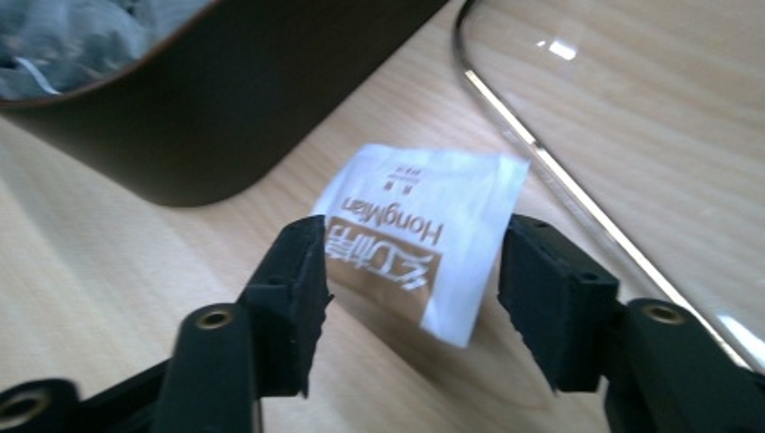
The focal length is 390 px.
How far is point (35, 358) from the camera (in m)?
0.134
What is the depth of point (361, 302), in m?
0.126
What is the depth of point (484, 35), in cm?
15.9
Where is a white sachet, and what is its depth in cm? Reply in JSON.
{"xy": [394, 208], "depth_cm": 12.0}
